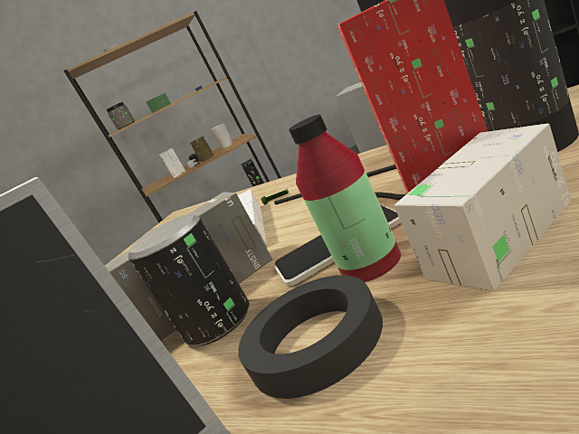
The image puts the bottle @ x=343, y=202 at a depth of 39.7cm.
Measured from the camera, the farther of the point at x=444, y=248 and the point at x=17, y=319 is the point at x=444, y=248.
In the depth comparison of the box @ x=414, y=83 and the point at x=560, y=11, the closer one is the box @ x=414, y=83.
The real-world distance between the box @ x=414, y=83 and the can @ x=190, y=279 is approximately 26.2cm.
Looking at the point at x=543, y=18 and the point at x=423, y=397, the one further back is the point at x=543, y=18.
